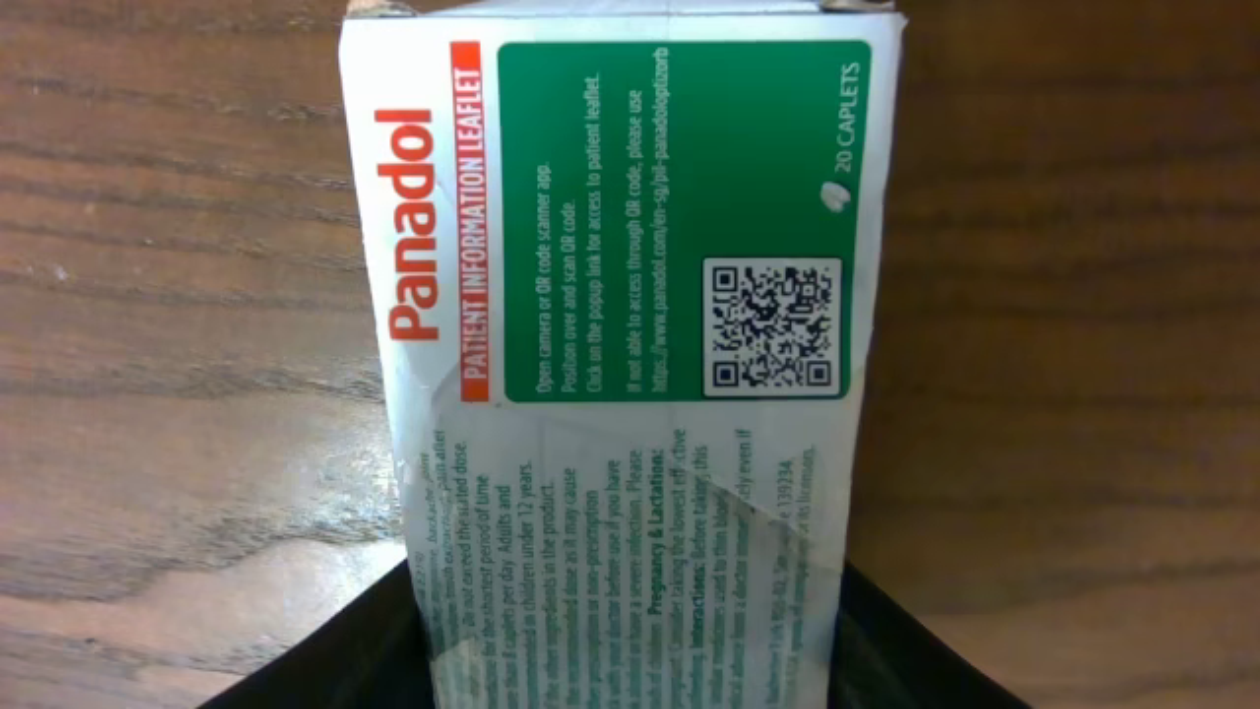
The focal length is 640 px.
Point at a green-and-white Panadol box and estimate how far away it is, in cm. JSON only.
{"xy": [623, 150], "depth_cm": 6.1}
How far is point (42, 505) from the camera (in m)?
0.11
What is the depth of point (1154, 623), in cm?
9.2
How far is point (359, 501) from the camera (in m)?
0.10
